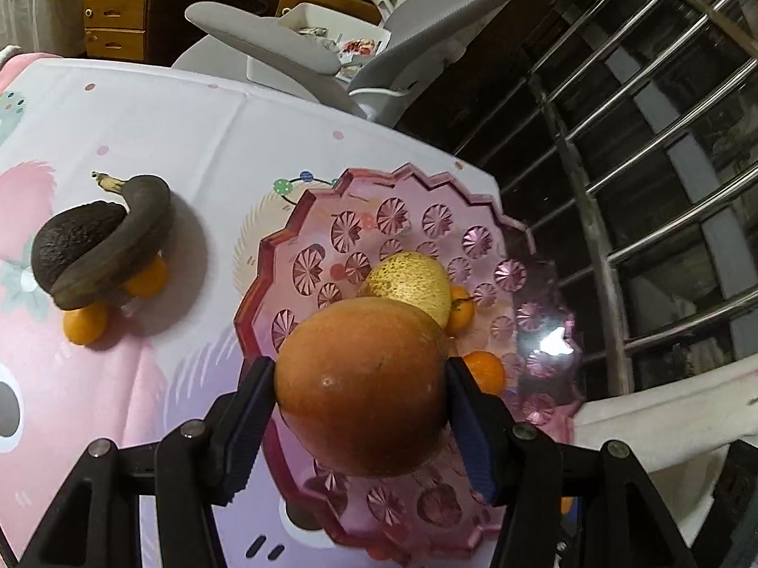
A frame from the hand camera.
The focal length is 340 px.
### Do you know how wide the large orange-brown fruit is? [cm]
roughly 5.2 centimeters

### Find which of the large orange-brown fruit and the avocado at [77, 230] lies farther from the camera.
It's the avocado.

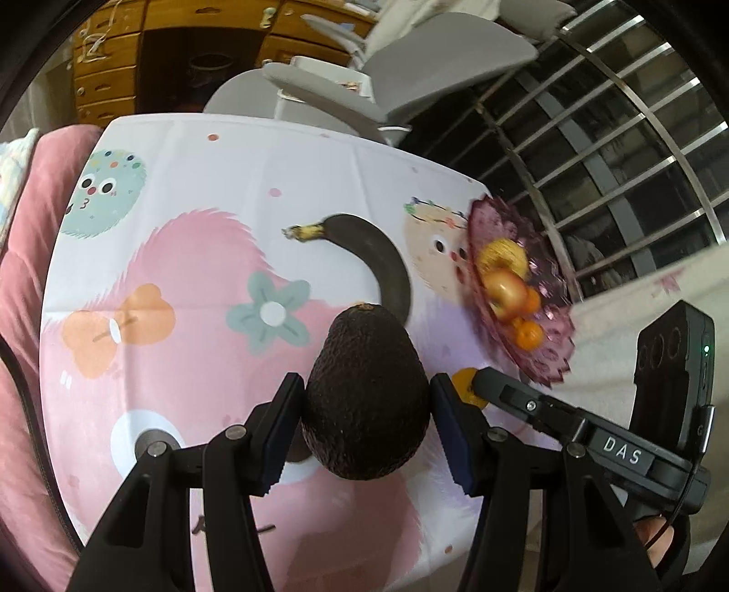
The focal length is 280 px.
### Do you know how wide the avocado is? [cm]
roughly 5.0 centimeters

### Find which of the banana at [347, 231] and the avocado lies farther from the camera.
It's the banana.

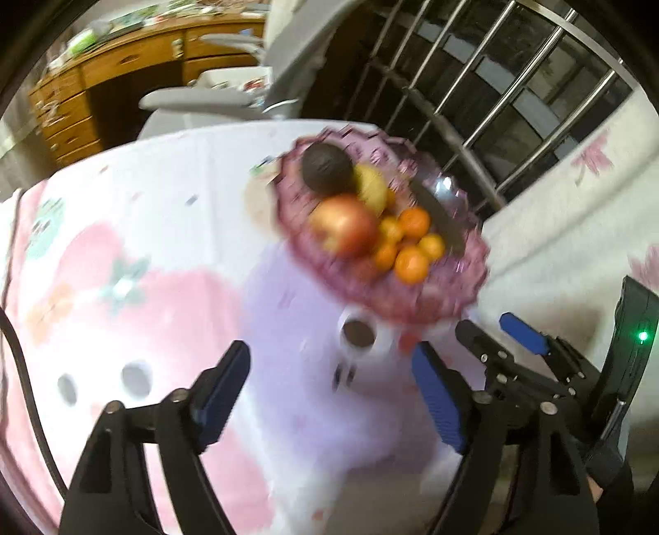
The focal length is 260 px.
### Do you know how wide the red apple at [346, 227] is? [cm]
roughly 5.5 centimeters

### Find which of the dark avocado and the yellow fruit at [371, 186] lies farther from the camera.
It's the yellow fruit.

